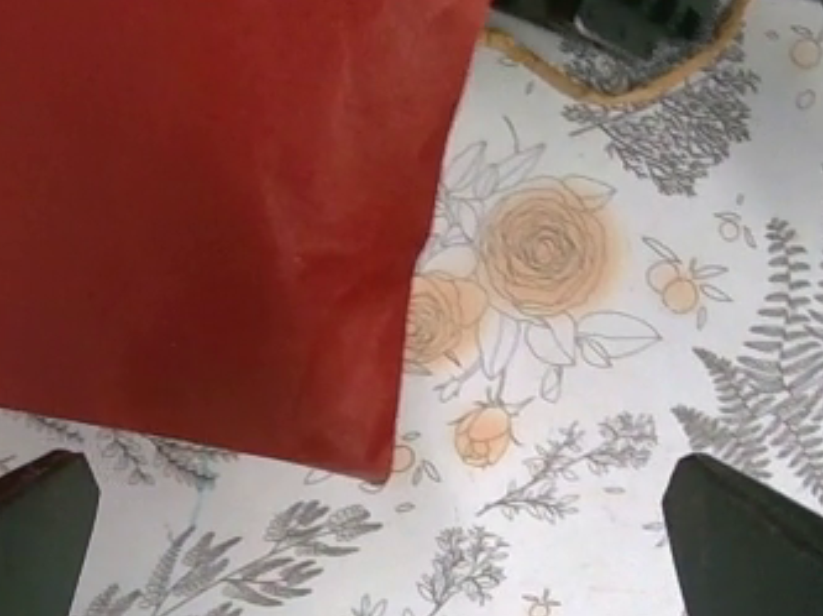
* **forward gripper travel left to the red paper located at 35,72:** 41 millimetres
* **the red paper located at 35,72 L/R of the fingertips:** left
